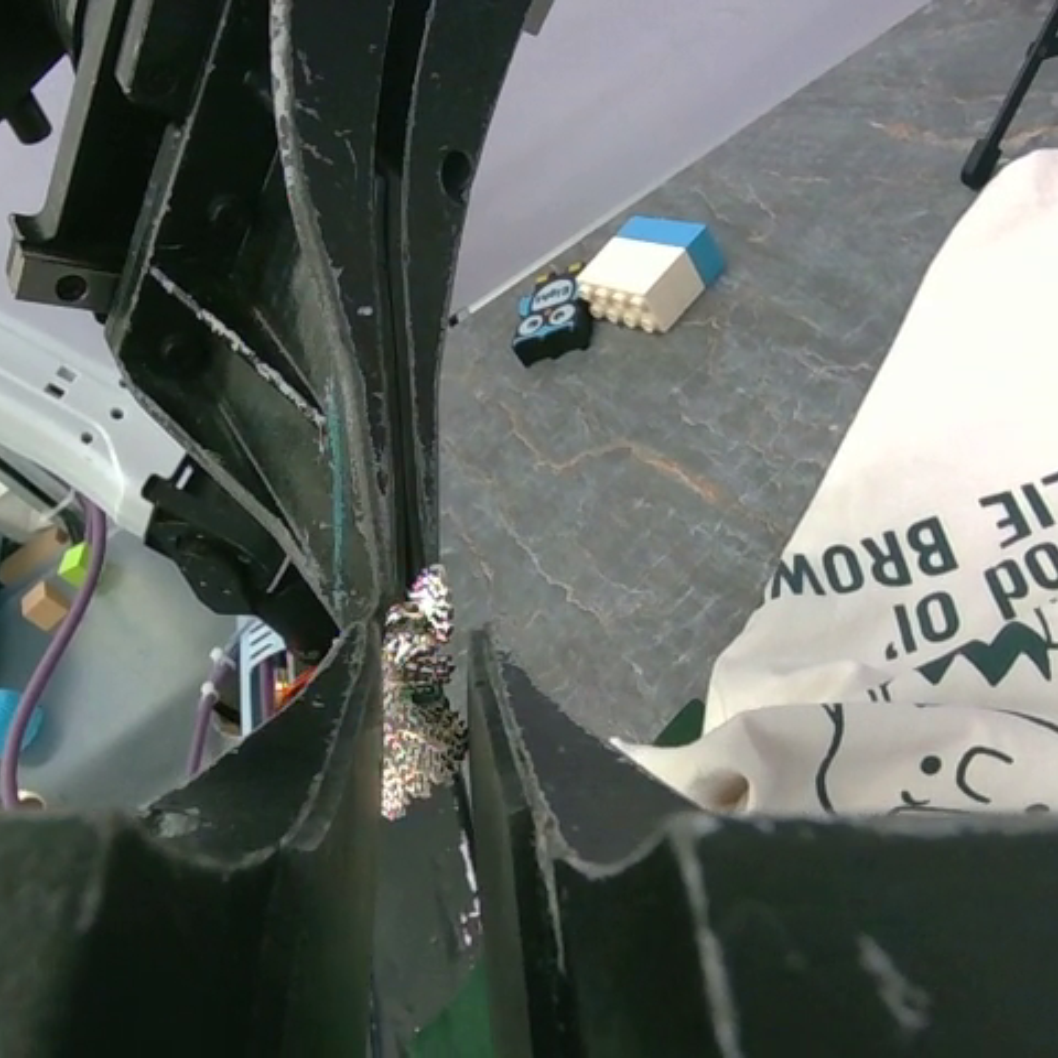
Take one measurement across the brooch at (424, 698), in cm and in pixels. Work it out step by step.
True span ≈ 3.6 cm
Edges: (424, 569), (424, 799)
Span in the image = 799 − 569 = 230 px
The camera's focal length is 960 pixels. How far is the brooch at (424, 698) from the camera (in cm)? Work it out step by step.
Depth = focal length × true span / span in the image = 960 × 3.6 / 230 = 15.0 cm
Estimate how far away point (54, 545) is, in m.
0.84
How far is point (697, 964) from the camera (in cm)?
3.5
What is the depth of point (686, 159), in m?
0.71
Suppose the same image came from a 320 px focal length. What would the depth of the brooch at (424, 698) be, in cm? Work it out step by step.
Depth = focal length × true span / span in the image = 320 × 3.6 / 230 = 5.0 cm
